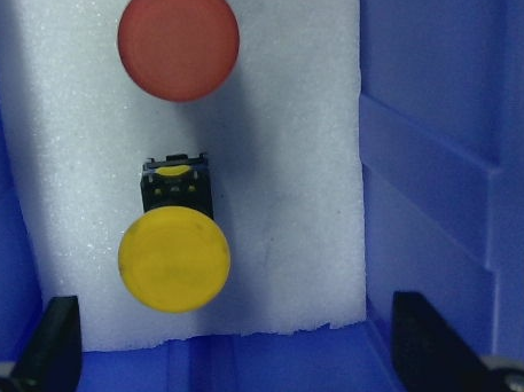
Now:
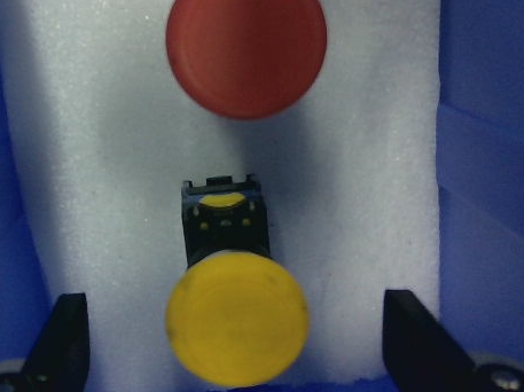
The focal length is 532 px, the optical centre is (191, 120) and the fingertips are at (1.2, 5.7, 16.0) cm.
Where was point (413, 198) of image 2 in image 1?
[340, 174]
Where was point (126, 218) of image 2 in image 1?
[99, 190]
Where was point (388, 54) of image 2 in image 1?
[316, 52]
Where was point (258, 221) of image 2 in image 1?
[201, 188]
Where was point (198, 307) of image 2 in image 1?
[142, 248]
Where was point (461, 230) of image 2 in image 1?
[380, 202]
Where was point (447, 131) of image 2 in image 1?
[367, 117]
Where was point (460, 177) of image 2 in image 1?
[377, 156]
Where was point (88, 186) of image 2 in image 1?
[68, 162]
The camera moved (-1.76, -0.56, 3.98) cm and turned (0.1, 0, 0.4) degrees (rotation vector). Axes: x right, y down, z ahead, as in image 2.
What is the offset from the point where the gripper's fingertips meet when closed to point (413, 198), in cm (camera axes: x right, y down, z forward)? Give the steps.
Same point in image 1: (340, 174)
Lens distortion: small
Without the rotation = (340, 174) rotated by (-0.1, 0, -0.4) degrees = (340, 174)
Disparity in x = 340 − 413 = -73 px
Pixels from centre = 340 − 191 = 149 px
Depth = (focal length × move right − pixels from centre × move ahead) / disparity = (532 × (-1.76) − 149 × 3.98) / (-73) = (-936.32 − 593.02) / (-73) = -1529.34 / (-73) = 20.9 cm
Right of the camera = (x − centre x) × depth / focal length = (413 − 191) × 20.9 / 532 = 8.7 cm
Down from the camera = (y − centre y) × depth / focal length = (198 − 120) × 20.9 / 532 = 3.1 cm
Offset = (right, down, depth) − fingertips = (8.7, 3.1, 20.9) − (1.2, 5.7, 16.0) = (7.5, -2.6, 4.9) cm
Is that point where the fingertips would close? no
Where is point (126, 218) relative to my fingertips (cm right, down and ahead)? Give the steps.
Same point in image 1: (99, 190)
Lens distortion: small
Without the rotation = (99, 190) rotated by (-0.1, 0, -0.4) degrees = (99, 192)
Disparity in x = 99 − 126 = -27 px
Pixels from centre = 99 − 191 = -92 px
Depth = (focal length × move right − pixels from centre × move ahead) / disparity = (532 × (-1.76) − (-92) × 3.98) / (-27) = (-936.32 − (-366.16)) / (-27) = -570.16 / (-27) = 21.1 cm
Right of the camera = (x − centre x) × depth / focal length = (126 − 191) × 21.1 / 532 = -2.6 cm
Down from the camera = (y − centre y) × depth / focal length = (218 − 120) × 21.1 / 532 = 3.9 cm
Offset = (right, down, depth) − fingertips = (-2.6, 3.9, 21.1) − (1.2, 5.7, 16.0) = (-3.8, -1.8, 5.1) cm
Is that point where the fingertips would close? no
